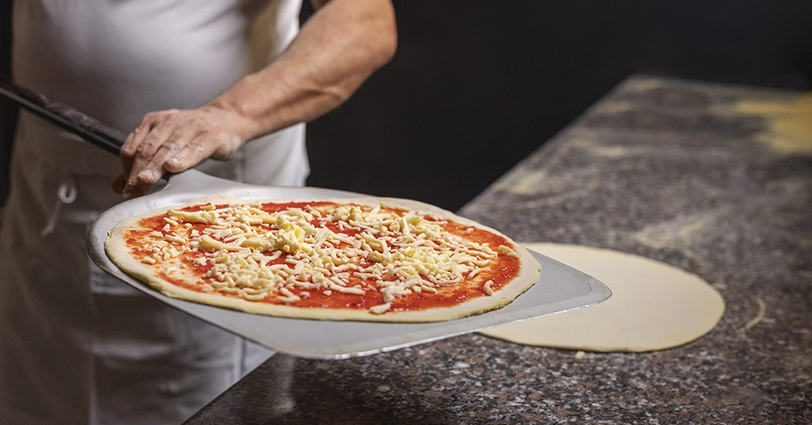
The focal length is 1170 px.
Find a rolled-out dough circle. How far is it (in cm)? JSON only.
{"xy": [628, 309], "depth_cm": 108.0}
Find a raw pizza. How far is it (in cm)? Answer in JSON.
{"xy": [326, 260], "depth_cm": 85.1}
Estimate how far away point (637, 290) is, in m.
1.127
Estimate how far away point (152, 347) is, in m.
1.231
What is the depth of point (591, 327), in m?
1.031
